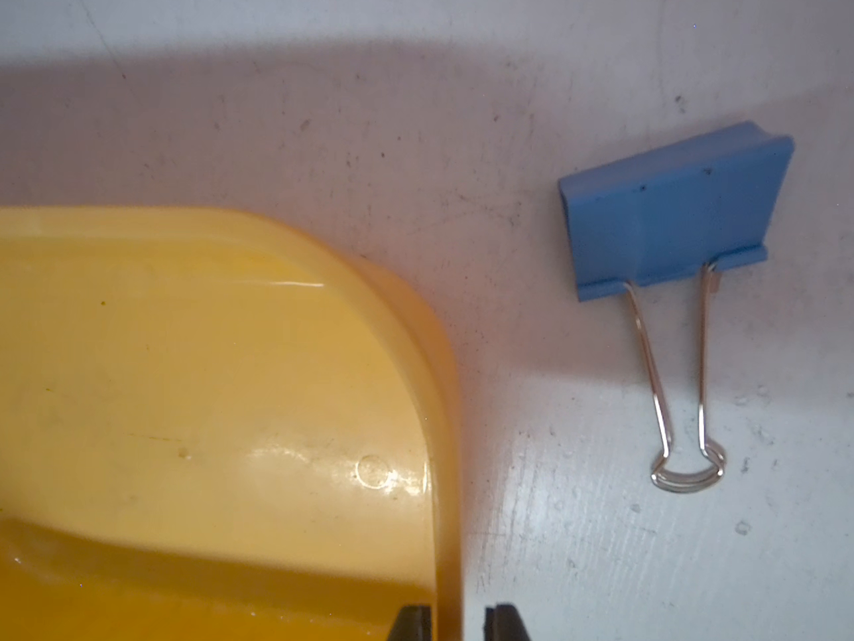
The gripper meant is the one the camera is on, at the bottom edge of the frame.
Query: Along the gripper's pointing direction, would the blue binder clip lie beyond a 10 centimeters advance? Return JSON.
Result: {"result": false}
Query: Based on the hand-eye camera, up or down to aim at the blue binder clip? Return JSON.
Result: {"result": "up"}
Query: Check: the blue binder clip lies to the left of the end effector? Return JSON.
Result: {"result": false}
